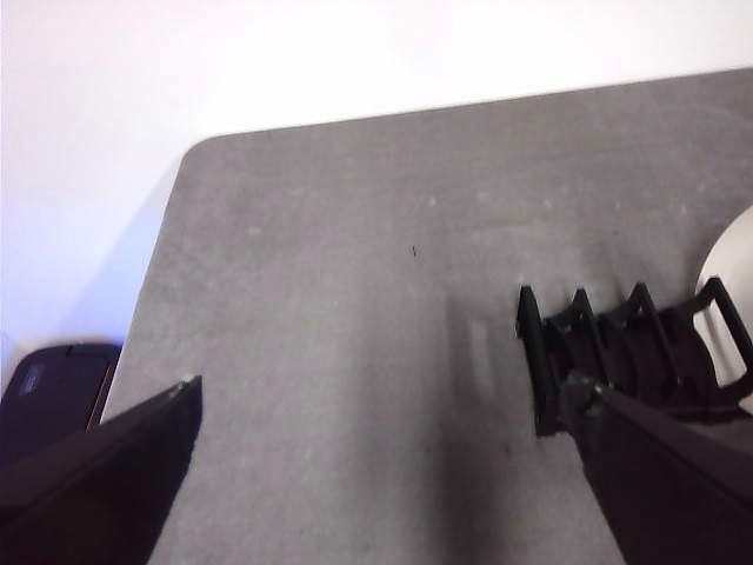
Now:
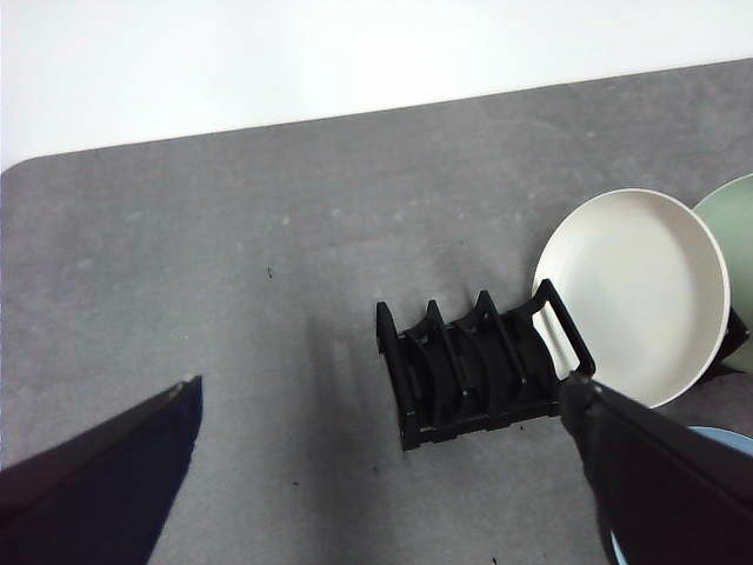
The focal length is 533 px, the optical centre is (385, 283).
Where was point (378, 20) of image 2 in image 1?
[544, 1]
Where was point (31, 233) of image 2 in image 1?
[211, 202]
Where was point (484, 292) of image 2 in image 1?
[640, 285]
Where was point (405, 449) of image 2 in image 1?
[539, 434]
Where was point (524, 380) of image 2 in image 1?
[679, 381]
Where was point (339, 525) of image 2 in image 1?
[467, 498]
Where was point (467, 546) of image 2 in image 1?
[599, 543]
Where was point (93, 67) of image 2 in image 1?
[272, 54]
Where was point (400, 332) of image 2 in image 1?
[543, 319]
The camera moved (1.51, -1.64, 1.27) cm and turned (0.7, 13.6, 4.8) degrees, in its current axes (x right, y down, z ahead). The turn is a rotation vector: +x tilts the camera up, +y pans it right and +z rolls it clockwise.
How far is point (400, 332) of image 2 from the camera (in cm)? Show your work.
Match in image 1: (543, 319)
Lens distortion: small
Without the rotation = (543, 319) rotated by (-0.7, -13.6, -4.8) degrees = (415, 316)
Parallax in y = 316 - 332 = -16 px
Pixels from centre = 316 - 283 = 33 px
Depth = (focal length * move down - pixels from centre * move ahead) / parallax = (533 * (-1.64) - 33 * 1.27) / (-16) = (-874.12 - 41.91) / (-16) = -916.03 / (-16) = 57.3 cm
